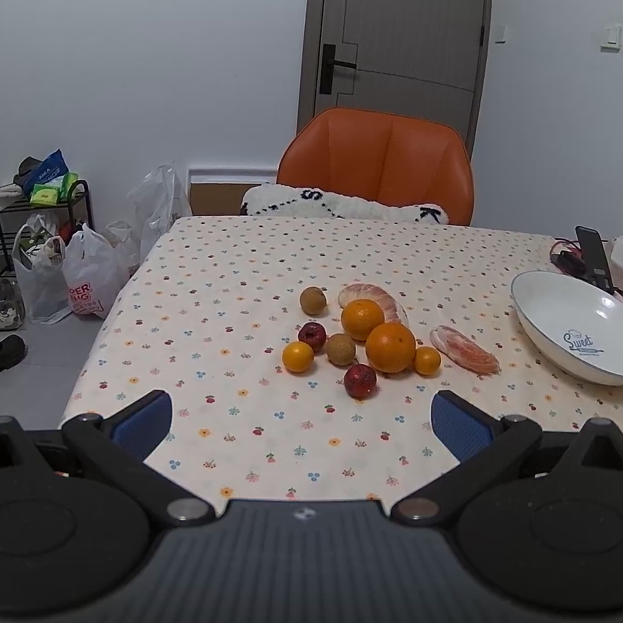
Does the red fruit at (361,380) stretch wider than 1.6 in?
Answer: no
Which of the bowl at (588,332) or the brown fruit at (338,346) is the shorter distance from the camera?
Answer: brown fruit
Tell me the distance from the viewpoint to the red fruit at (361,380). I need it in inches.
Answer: 11.4
